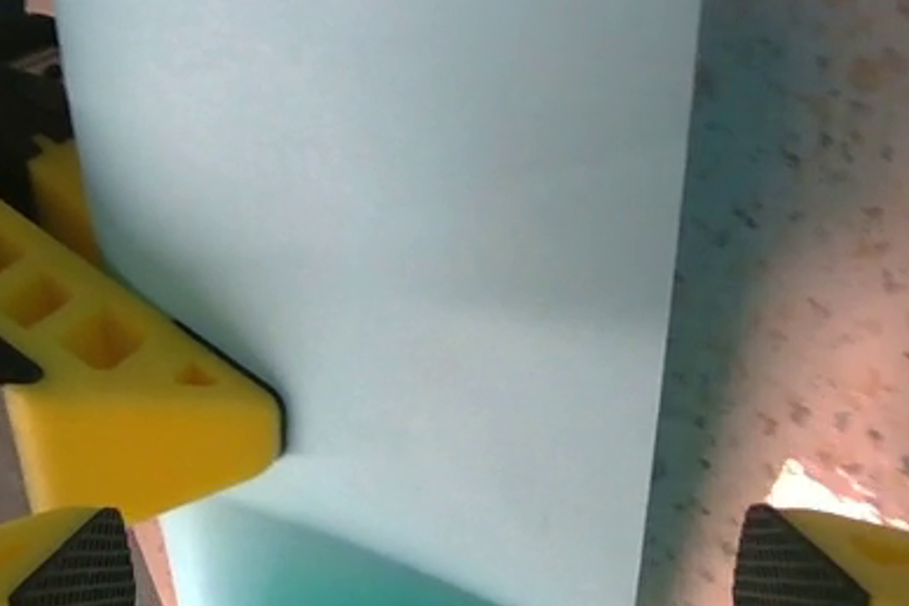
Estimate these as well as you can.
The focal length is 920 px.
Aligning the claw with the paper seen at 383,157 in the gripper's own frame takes 0.6 centimeters to the left and 2.8 centimeters up.
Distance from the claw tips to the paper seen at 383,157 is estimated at 4.7 centimeters.
